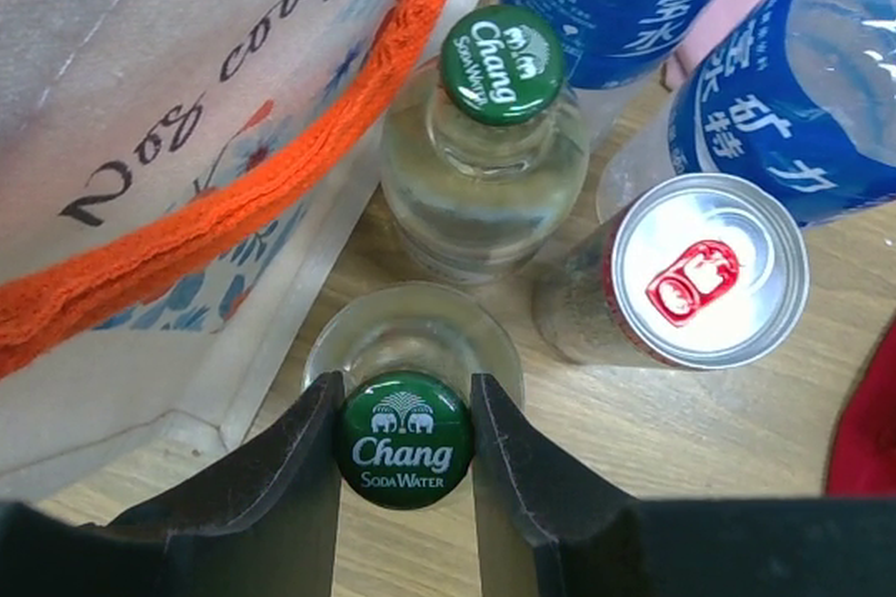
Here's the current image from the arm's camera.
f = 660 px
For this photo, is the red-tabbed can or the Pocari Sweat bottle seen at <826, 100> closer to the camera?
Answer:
Pocari Sweat bottle
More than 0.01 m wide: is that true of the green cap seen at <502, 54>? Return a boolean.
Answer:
true
